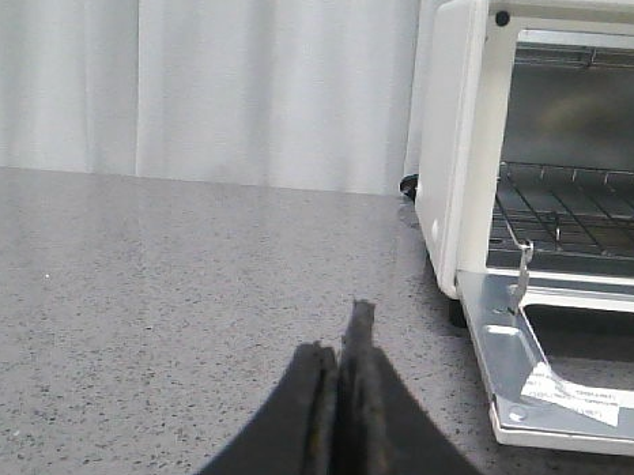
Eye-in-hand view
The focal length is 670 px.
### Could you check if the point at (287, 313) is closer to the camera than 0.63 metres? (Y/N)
Y

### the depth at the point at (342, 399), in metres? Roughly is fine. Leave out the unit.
0.11

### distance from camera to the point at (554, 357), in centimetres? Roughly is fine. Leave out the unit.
39

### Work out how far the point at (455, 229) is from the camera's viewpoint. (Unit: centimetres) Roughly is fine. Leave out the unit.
39

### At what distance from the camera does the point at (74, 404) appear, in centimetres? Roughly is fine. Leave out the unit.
32

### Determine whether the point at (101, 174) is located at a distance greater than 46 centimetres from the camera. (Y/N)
Y

